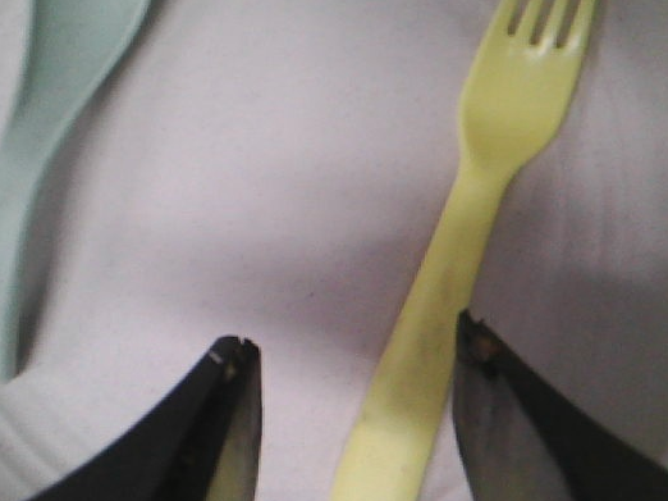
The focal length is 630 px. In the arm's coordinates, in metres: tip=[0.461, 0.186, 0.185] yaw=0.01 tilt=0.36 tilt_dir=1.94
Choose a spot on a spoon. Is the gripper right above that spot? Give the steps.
Spoon: pixel (40, 156)
Going straight down, the gripper lands at: (382, 315)
Offset right in the image ≈ -0.088 m
Offset up in the image ≈ 0.045 m
Image right, in the arm's axes = (cos(yaw), sin(yaw)) = (cos(0.01), sin(0.01)) = (1.000, 0.010)
Image up, in the arm's axes = (-sin(yaw), cos(yaw)) = (-0.010, 1.000)
Move = offset right · image right + offset up · image up = -0.088 · (1.000, 0.010) + 0.045 · (-0.010, 1.000) = (-0.088, 0.044) m
New position = tip + move = (0.461, 0.186) + (-0.088, 0.044) = (0.373, 0.230) m
Length of the move = √((-0.088)² + 0.044²) = 0.098 m
Lined up (within 0.02 m)? 0.098 ≥ 0.02, so no
